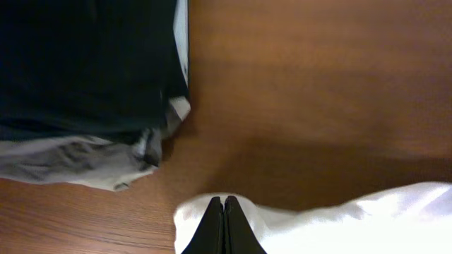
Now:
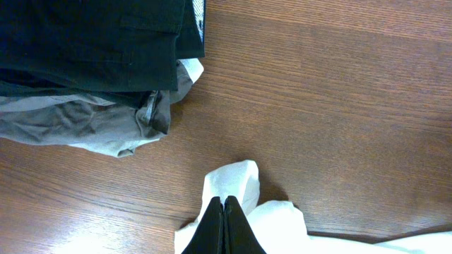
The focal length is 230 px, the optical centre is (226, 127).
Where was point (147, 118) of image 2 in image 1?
[141, 153]
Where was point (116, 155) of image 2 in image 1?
[112, 189]
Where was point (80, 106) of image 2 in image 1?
[80, 146]
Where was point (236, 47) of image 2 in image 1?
[219, 86]
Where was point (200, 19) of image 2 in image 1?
[185, 66]
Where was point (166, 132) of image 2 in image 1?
[157, 165]
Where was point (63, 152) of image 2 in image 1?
[63, 190]
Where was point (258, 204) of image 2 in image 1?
hidden
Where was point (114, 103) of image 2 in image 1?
[110, 142]
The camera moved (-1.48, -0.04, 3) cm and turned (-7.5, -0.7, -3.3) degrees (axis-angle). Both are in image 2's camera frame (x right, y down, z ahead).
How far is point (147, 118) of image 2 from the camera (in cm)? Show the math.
Match in image 1: (141, 153)
Lens distortion: small
With the camera's turn undone = (141, 153) rotated by (7.5, 0.7, 3.3) degrees = (144, 118)
Parallax in x = 144 − 147 = -3 px, too small to triangulate
Estimated depth ≈ 24.2 cm
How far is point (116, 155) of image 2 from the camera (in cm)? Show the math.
Match in image 1: (112, 189)
Lens distortion: small
With the camera's turn undone = (112, 189) rotated by (7.5, 0.7, 3.3) degrees = (116, 151)
Parallax in y = 151 − 155 = -4 px, too small to triangulate
Estimated depth ≈ 25.0 cm
